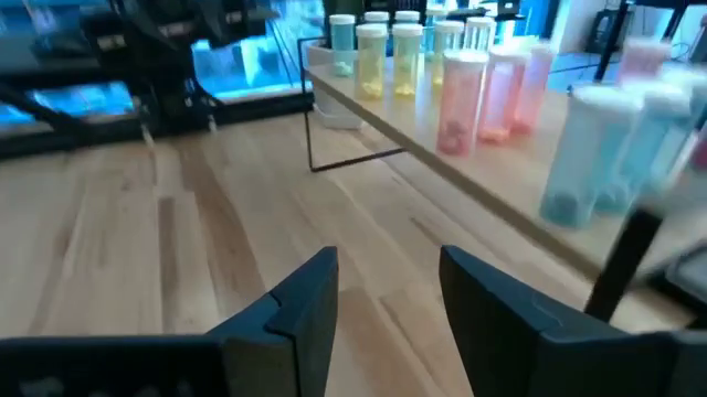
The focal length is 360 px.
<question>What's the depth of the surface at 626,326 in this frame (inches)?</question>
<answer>11.8</answer>
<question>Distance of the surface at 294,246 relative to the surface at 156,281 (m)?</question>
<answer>0.134</answer>
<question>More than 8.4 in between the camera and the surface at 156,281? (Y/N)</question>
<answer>Y.</answer>
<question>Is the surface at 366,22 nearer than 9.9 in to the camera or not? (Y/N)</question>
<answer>N.</answer>
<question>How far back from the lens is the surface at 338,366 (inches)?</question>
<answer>10.5</answer>
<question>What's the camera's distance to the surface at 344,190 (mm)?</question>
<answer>479</answer>
